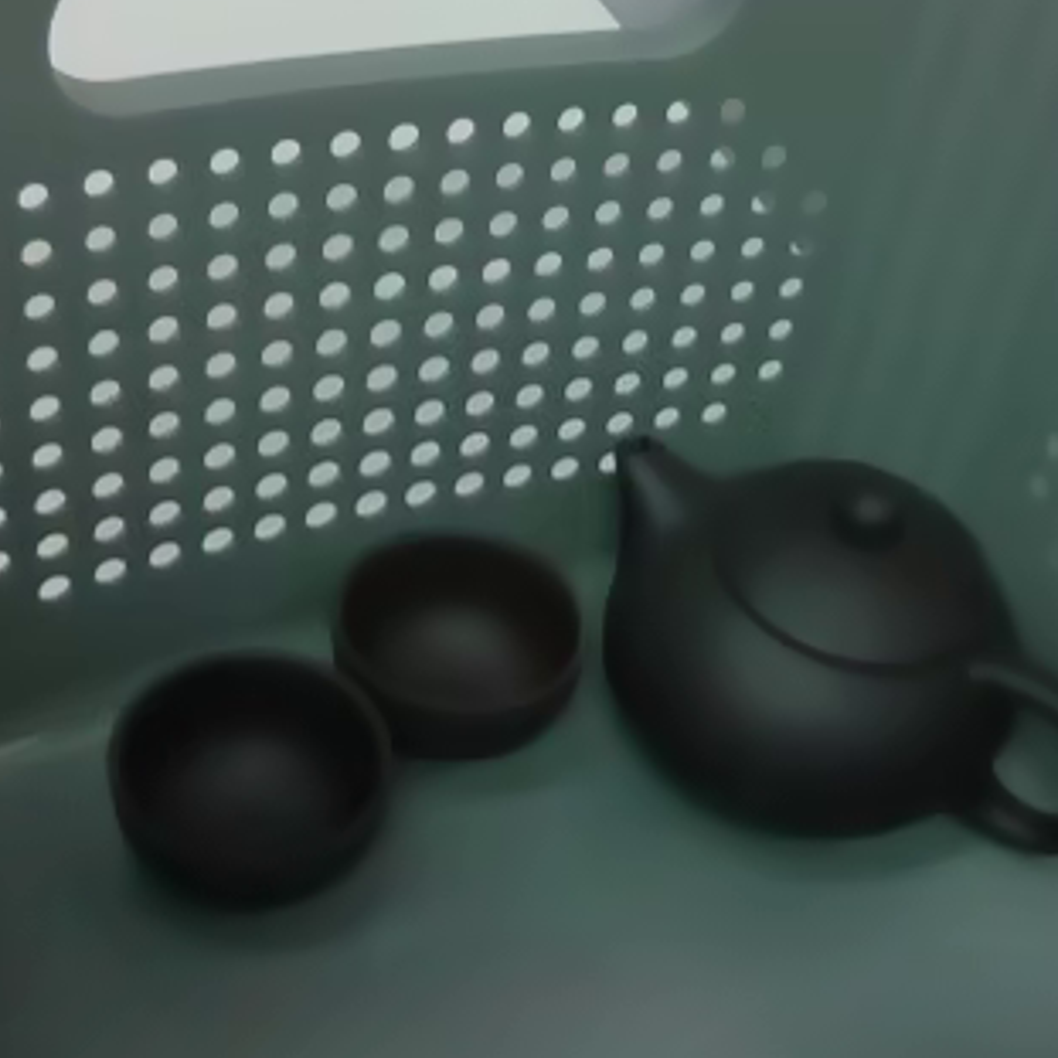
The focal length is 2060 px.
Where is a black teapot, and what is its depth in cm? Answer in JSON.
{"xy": [811, 648], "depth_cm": 37.6}
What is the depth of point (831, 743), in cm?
37.2
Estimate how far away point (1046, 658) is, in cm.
43.2
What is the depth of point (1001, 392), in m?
0.42
